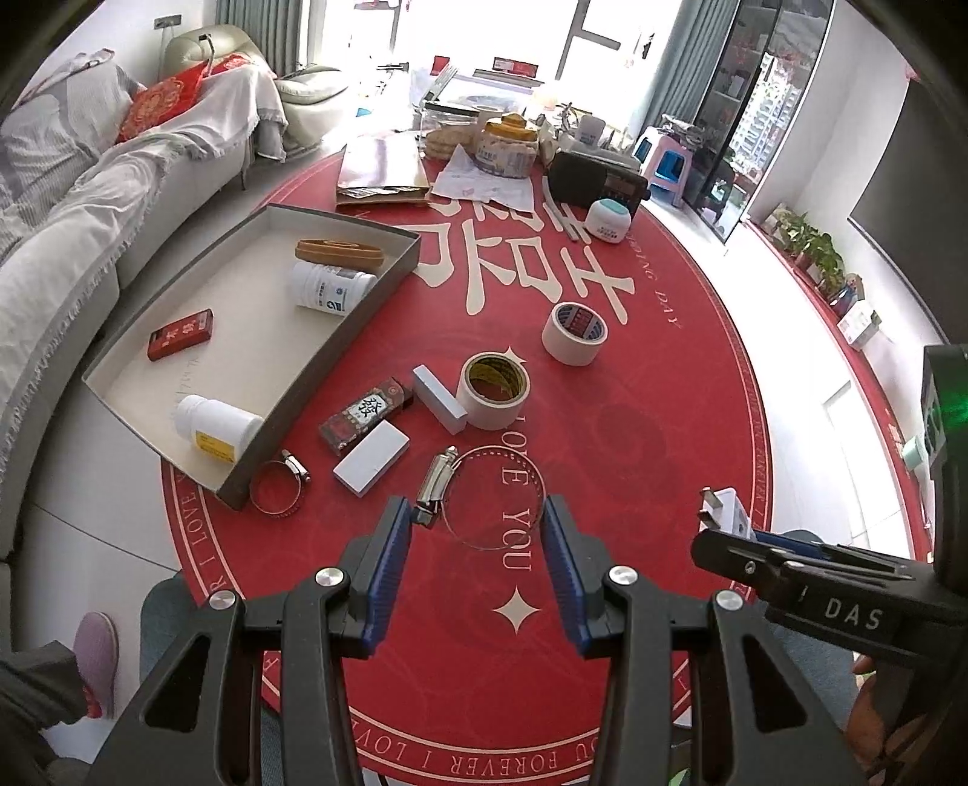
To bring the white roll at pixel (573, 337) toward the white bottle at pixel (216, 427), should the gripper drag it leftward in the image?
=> yes
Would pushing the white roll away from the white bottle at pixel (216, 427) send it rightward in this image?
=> yes
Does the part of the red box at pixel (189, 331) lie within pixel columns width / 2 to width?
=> no
